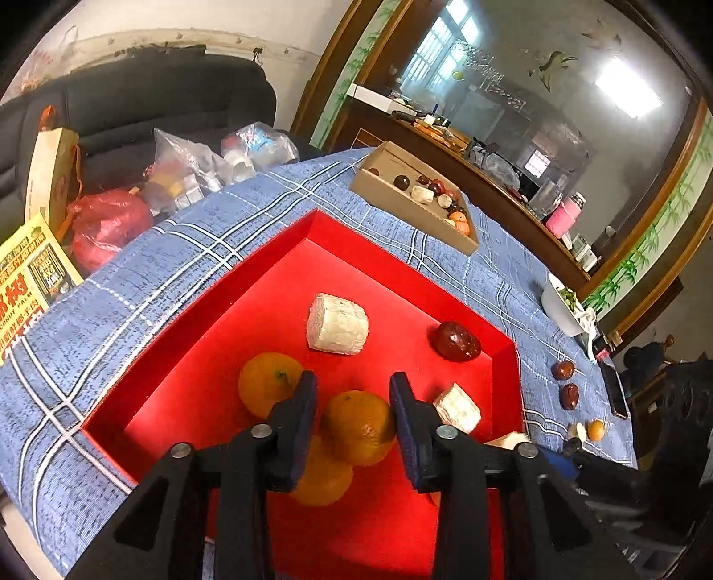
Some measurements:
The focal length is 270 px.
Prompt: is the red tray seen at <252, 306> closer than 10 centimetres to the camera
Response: no

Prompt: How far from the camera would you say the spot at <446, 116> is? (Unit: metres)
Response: about 0.890 metres

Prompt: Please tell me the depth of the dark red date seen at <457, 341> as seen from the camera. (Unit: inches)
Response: about 8.3 inches

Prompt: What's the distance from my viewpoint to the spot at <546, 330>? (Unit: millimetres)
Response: about 378 millimetres

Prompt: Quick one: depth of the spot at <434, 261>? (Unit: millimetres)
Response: about 321 millimetres

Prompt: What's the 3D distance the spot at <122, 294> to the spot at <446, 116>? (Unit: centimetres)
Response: about 122.2 centimetres

